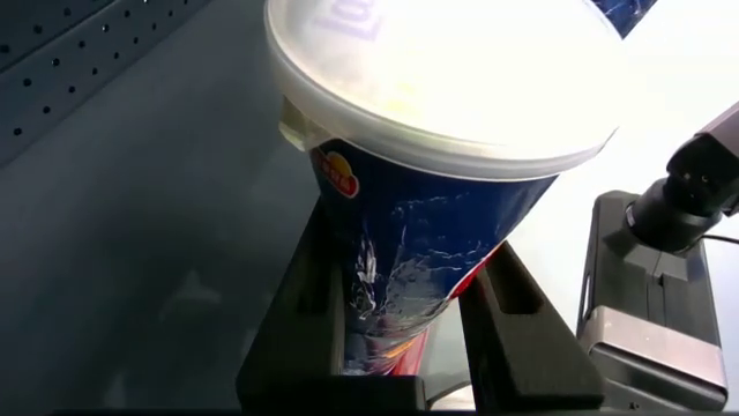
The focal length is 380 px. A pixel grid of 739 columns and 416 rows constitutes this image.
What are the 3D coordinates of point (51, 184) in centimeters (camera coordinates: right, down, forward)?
(-22.1, -2.3, 26.5)

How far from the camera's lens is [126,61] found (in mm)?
335

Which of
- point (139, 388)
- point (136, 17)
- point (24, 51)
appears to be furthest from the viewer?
point (136, 17)

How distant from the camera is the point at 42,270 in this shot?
23.3 cm

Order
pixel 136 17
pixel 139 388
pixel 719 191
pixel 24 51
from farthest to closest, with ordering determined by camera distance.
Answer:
pixel 719 191, pixel 136 17, pixel 24 51, pixel 139 388

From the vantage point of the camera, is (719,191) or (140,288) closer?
(140,288)

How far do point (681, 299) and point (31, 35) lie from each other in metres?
0.714

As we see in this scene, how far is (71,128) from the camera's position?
29.1 cm

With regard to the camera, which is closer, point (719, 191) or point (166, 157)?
point (166, 157)

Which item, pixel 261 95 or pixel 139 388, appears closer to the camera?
pixel 139 388

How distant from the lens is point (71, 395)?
0.201m

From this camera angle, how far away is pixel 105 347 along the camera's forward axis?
0.215 meters

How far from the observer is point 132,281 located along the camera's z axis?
0.237 m

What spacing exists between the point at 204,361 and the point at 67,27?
0.260 m

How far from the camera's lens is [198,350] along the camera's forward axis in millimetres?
221

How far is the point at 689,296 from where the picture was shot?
49.0cm

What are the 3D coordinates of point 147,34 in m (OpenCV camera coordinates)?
(-0.202, -0.169, 0.346)

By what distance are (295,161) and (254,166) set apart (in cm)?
3.2

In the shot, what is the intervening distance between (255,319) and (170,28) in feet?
1.023

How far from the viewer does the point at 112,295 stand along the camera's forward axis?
0.757 ft

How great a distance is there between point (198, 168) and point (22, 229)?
0.372 ft

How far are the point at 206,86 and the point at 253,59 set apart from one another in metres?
0.058

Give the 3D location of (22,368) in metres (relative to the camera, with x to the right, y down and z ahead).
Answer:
(-0.185, 0.081, 0.205)
